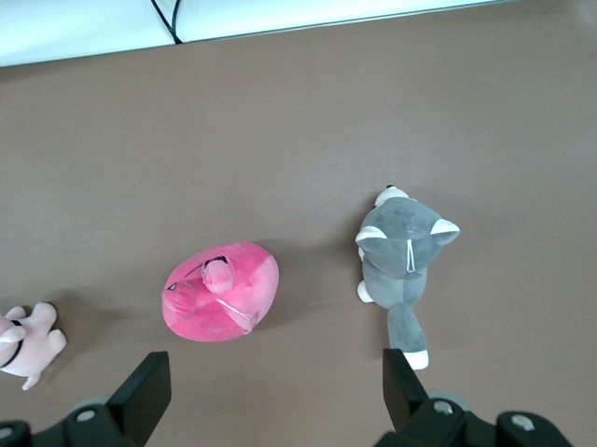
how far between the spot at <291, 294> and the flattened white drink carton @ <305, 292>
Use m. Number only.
No flattened white drink carton in this image.

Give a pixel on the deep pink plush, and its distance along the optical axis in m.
<222, 291>, 0.470 metres

